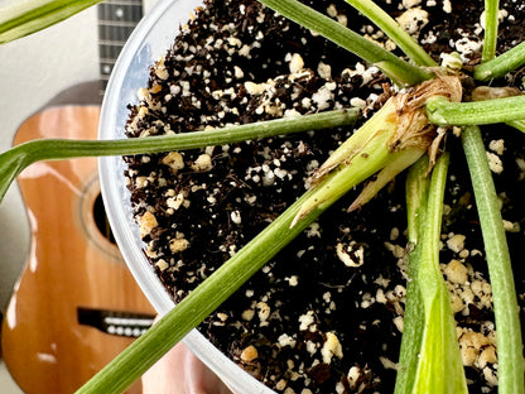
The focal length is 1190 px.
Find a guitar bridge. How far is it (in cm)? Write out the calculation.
Pixel: (115, 321)
Opposite edges: (78, 316), (149, 326)
Apparent span = √((149 − 78)² + (326 − 316)²) = 72 px
Physical span ≈ 8.3 cm
Distance = focal length × physical span ÷ apparent span = 1190 × 8.3 ÷ 72 = 137.2 cm
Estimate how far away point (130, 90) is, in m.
0.721
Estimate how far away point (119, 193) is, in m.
0.687
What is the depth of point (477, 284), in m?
0.643
